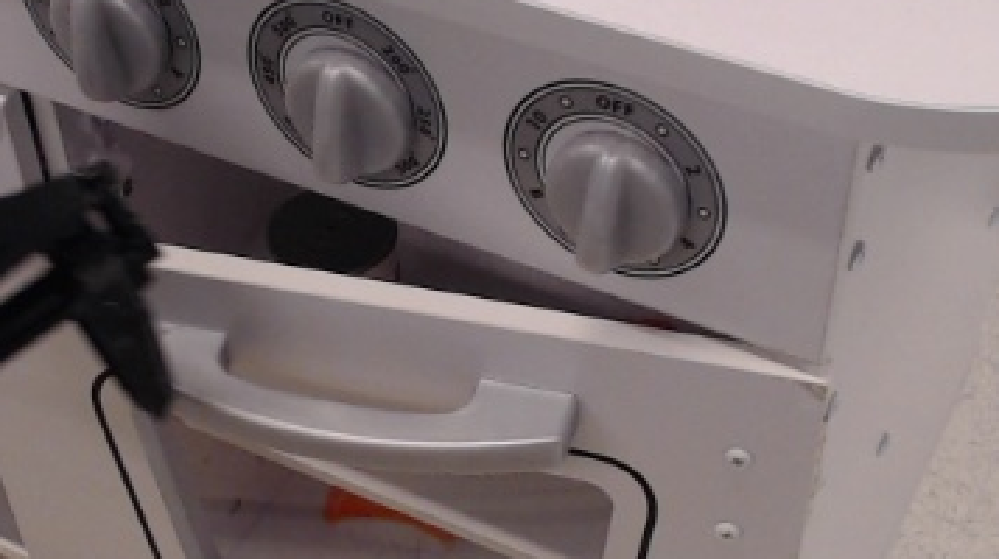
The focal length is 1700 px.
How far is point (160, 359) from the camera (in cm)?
43.8
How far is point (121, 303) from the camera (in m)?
0.420
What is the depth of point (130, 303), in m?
0.421
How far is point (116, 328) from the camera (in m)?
0.423
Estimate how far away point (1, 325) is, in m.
0.417
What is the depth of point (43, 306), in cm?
42.0
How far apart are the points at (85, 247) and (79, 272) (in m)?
0.006
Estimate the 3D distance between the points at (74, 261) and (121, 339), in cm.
2.3
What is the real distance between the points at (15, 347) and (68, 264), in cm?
2.5
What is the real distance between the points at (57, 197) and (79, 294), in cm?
2.4
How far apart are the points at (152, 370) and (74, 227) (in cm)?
4.2
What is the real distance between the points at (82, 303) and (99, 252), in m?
0.013
